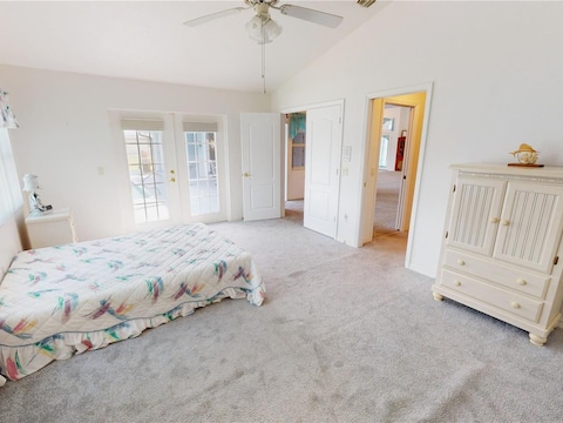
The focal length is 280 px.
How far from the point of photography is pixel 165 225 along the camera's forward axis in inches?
182

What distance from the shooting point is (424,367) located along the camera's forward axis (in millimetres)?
1873

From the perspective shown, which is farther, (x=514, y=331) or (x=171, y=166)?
(x=171, y=166)

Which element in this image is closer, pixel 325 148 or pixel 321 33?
pixel 321 33

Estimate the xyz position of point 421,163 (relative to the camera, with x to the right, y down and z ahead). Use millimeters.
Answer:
(1453, -493, 2994)

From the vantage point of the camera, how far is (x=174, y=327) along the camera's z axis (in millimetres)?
2219

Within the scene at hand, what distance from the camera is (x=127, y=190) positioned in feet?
13.7

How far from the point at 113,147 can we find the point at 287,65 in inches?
106

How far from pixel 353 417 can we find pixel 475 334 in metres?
1.30

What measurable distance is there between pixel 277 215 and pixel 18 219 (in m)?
3.59

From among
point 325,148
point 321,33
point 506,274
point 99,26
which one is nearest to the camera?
point 506,274

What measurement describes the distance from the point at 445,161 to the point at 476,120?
430 mm

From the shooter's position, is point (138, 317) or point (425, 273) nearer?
point (138, 317)

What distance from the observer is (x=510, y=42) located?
2.28 meters

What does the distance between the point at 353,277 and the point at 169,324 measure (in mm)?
1866

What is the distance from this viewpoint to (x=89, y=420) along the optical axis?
1483 mm

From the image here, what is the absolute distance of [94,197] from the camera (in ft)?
12.7

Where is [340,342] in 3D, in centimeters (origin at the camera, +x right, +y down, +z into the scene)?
(43, 96, 209)

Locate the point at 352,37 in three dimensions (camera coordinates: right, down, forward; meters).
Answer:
(0.84, -2.07, 3.41)

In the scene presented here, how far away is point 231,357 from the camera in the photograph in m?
1.92

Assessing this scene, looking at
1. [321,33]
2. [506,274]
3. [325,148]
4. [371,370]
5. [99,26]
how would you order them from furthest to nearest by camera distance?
[325,148], [321,33], [99,26], [506,274], [371,370]

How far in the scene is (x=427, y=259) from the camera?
3.12 meters

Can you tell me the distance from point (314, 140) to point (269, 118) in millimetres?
1045
